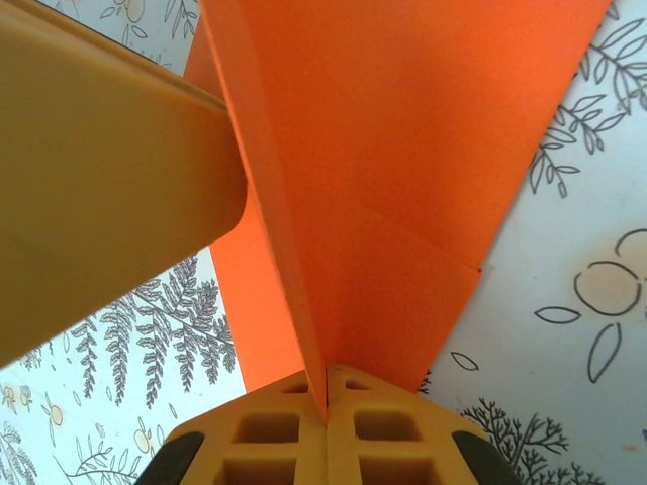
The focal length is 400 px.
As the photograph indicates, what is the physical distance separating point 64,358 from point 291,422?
133mm

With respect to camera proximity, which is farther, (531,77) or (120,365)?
(120,365)

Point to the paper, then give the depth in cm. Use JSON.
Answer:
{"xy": [404, 202], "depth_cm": 8.6}

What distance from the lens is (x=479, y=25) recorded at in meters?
0.076

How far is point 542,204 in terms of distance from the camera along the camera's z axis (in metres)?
0.072

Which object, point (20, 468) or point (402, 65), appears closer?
point (402, 65)

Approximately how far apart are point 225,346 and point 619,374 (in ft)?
0.300

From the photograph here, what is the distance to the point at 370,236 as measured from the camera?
90 millimetres

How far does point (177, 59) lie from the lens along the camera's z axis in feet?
0.391

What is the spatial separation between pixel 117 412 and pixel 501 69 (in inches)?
6.23

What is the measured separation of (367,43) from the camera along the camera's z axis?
88 mm

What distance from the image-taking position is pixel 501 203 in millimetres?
76

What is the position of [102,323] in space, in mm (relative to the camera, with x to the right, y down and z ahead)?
(-81, 30, 145)

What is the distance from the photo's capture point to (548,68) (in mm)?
71

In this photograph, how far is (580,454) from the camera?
7.1 centimetres

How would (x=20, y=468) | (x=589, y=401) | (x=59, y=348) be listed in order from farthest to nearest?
(x=20, y=468) > (x=59, y=348) > (x=589, y=401)

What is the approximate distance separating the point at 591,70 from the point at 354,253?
0.056 meters

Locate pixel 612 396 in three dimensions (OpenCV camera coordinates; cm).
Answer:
(5.0, 2.7, 6.8)
